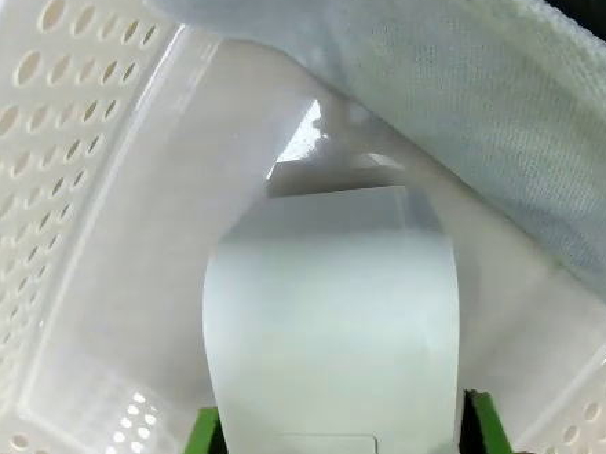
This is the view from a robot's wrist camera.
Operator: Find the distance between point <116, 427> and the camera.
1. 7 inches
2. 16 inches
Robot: 1.
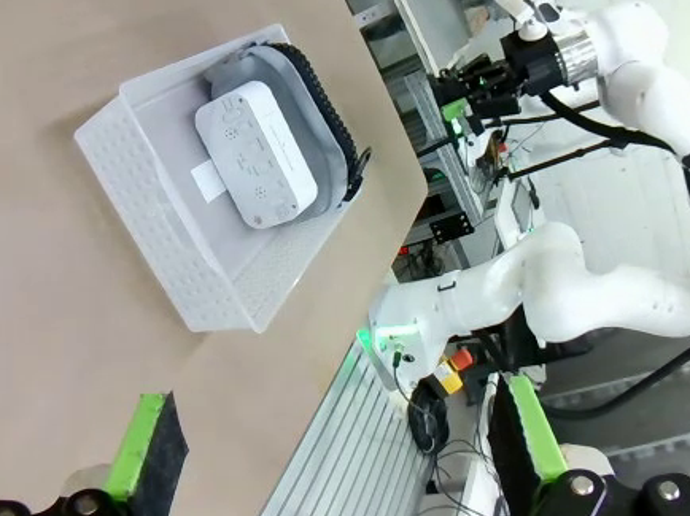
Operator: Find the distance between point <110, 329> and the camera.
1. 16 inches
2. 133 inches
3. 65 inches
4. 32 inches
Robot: 1.
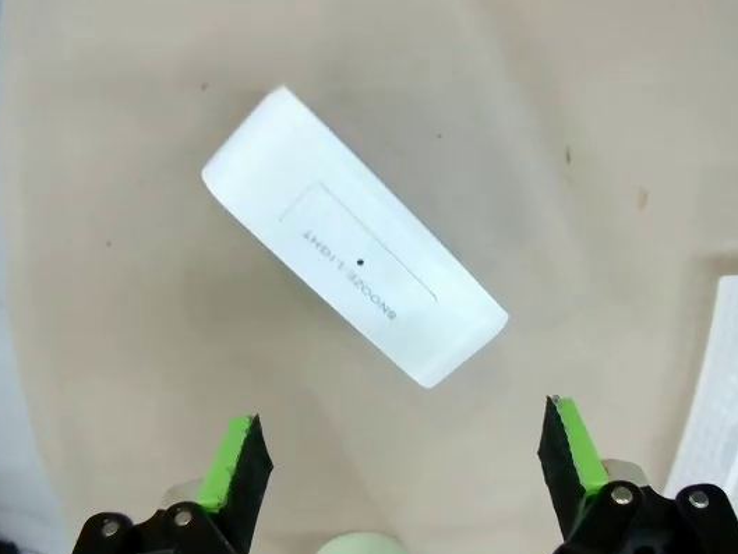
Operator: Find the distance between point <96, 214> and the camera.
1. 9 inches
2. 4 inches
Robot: 1.
